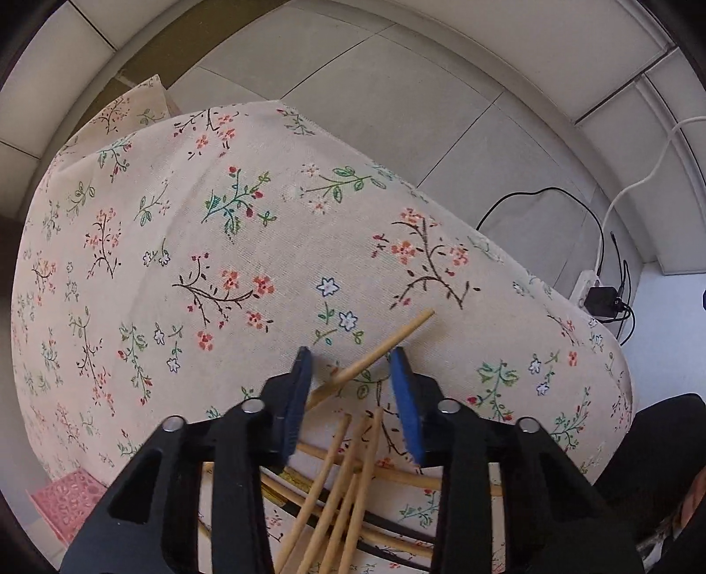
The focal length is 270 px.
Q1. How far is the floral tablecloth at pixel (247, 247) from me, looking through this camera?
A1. 12.9 centimetres.

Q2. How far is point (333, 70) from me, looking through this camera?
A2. 39.8 centimetres.

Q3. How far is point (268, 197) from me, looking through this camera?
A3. 12.9 centimetres.

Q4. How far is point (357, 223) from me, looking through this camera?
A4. 12.9 centimetres.

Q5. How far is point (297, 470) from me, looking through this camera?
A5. 12.8 centimetres.

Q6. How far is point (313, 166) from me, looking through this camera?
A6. 13.0 centimetres.

